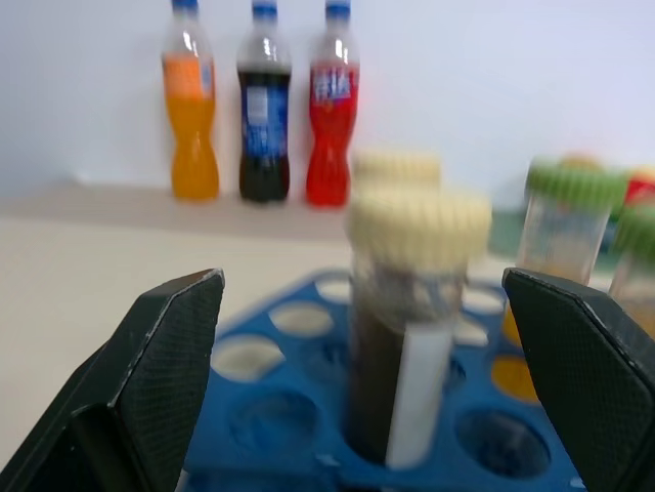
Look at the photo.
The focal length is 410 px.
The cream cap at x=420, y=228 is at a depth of 3.9 inches.
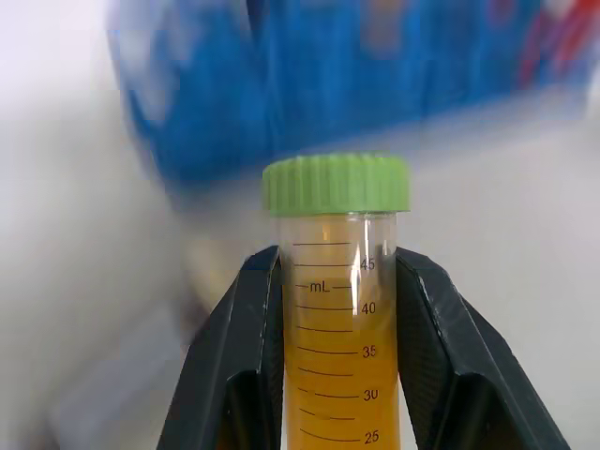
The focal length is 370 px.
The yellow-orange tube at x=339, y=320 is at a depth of 3.1 inches.
